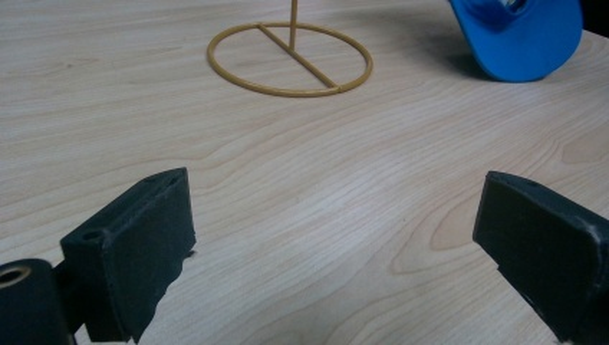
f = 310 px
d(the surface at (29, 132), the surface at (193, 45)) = 164 millimeters
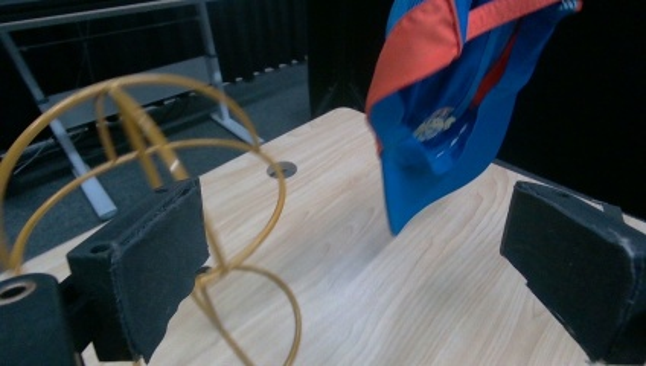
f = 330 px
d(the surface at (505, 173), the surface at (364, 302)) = 337 millimeters
